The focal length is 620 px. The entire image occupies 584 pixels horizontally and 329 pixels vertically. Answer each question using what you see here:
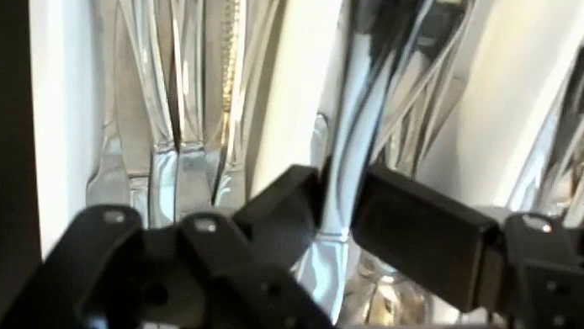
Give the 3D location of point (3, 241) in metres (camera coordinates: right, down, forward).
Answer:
(-0.140, 0.038, 0.290)

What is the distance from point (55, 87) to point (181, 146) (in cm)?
7.1

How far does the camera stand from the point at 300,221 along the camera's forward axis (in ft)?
0.419

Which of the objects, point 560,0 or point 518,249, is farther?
point 560,0

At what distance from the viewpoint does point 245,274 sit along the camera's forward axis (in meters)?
0.104

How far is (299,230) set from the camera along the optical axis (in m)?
0.125

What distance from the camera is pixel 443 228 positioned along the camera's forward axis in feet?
0.422

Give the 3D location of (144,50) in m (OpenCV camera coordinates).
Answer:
(-0.057, -0.044, 0.230)

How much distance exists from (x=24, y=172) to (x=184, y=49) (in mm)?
100

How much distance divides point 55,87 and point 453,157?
17.5 cm

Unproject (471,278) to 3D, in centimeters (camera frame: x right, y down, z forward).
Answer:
(2.8, 1.8, 10.4)

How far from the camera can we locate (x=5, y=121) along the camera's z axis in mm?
254

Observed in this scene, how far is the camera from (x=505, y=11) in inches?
9.88

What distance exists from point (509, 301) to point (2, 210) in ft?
0.811

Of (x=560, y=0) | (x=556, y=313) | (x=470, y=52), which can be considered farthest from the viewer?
(x=470, y=52)

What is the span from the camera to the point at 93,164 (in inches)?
10.10

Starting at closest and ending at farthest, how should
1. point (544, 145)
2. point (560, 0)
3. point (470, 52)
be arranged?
point (560, 0)
point (470, 52)
point (544, 145)

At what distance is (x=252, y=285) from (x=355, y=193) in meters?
0.059

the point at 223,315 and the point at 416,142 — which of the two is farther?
the point at 416,142

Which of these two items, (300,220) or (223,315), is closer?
(223,315)

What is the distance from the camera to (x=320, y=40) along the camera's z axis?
222mm

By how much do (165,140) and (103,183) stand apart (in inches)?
1.39

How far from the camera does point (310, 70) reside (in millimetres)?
227
